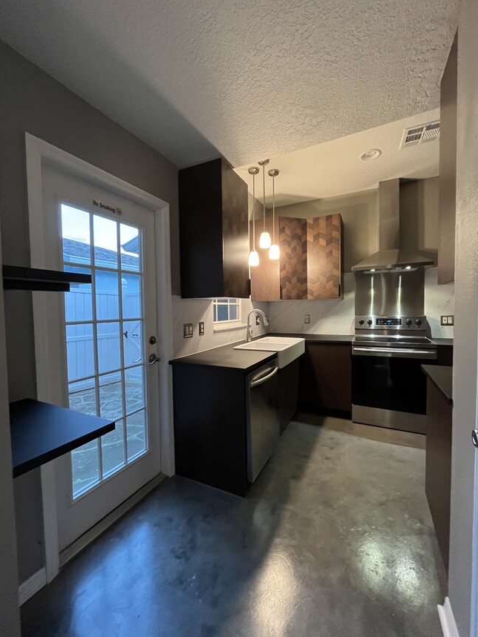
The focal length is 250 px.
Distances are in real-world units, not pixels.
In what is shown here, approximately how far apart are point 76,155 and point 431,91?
196cm

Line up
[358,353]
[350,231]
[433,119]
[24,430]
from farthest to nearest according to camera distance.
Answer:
[350,231]
[358,353]
[433,119]
[24,430]

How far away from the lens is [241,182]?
2260 millimetres

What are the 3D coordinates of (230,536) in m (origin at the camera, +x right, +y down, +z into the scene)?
(-0.05, 1.26, 1.45)

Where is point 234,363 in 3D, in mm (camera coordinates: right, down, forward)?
(-36, 325, 1811)

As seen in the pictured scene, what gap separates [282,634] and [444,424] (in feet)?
3.74

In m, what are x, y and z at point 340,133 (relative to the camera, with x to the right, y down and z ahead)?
(0.68, -1.25, 1.70)

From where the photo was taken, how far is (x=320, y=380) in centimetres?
297

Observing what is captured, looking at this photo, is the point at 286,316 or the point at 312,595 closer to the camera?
the point at 312,595

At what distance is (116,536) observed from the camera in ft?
4.78

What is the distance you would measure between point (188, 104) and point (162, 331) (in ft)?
4.78

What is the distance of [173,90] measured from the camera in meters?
1.36

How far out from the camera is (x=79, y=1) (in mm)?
958

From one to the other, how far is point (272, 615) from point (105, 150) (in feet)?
8.24

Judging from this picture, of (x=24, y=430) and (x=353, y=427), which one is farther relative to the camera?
(x=353, y=427)

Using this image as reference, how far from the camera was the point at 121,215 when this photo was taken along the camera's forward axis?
1685 mm

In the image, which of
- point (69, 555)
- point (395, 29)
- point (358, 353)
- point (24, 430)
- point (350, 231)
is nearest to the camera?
point (24, 430)

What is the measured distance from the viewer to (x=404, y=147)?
2210 millimetres

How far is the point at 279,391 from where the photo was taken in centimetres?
229

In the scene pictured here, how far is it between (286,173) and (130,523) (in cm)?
321

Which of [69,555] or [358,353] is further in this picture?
[358,353]

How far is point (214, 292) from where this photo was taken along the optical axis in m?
1.98

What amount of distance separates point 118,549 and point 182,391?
0.92 metres
